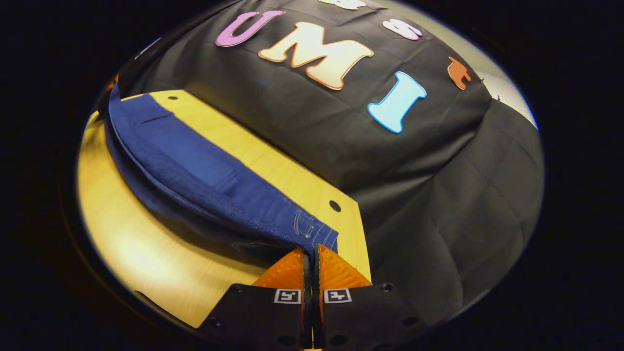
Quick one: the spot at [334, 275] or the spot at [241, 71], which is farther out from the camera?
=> the spot at [241, 71]
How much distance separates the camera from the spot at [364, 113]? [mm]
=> around 505 mm
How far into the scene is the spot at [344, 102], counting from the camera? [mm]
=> around 484 mm
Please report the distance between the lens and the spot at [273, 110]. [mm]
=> around 513 mm
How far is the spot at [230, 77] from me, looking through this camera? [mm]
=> around 406 mm
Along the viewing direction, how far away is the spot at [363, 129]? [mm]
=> around 547 mm
